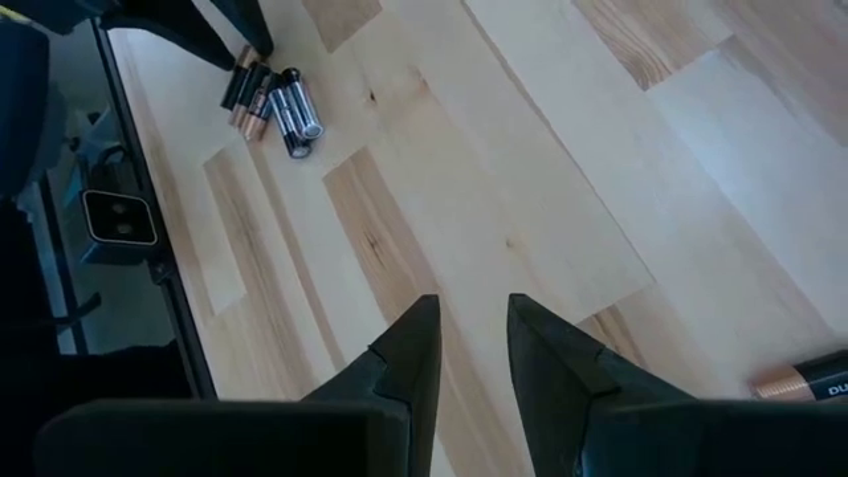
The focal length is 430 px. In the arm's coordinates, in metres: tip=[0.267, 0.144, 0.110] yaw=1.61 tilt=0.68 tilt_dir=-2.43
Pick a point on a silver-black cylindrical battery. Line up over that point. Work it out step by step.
Silver-black cylindrical battery: pixel (298, 147)
Where the gripper would land: (555, 312)
Gap right in the image ≈ -0.153 m
Gap up in the image ≈ 0.103 m
Image right, in the arm's axes = (cos(yaw), sin(yaw)) = (cos(1.61), sin(1.61)) = (-0.039, 0.999)
Image up, in the arm's axes = (-sin(yaw), cos(yaw)) = (-0.999, -0.039)
Move = gap right × image right + gap up × image up = -0.153 × (-0.039, 0.999) + 0.103 × (-0.999, -0.039) = (-0.097, -0.157) m
Target = tip + move = (0.267, 0.144) + (-0.097, -0.157) = (0.170, -0.013) m
Length of the move = √((-0.097)² + (-0.157)²) = 0.185 m
Lined up before the move (within 0.02 m)? 0.185 ≥ 0.02, so no
